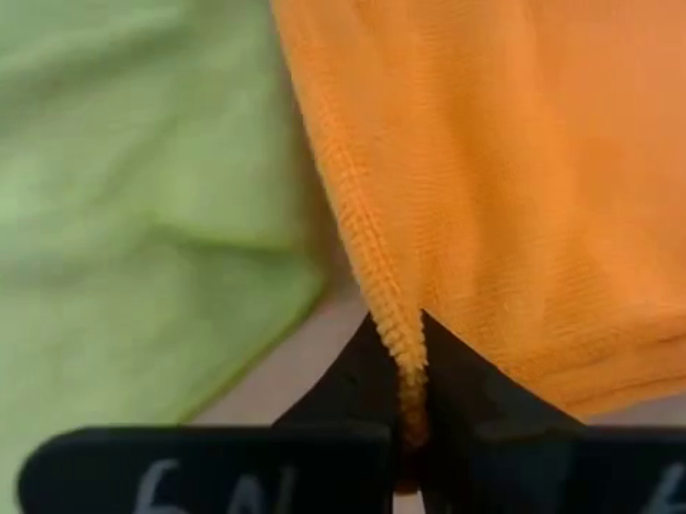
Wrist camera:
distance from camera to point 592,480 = 35 mm
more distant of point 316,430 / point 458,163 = point 458,163
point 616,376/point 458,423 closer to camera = point 458,423
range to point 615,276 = 133 mm
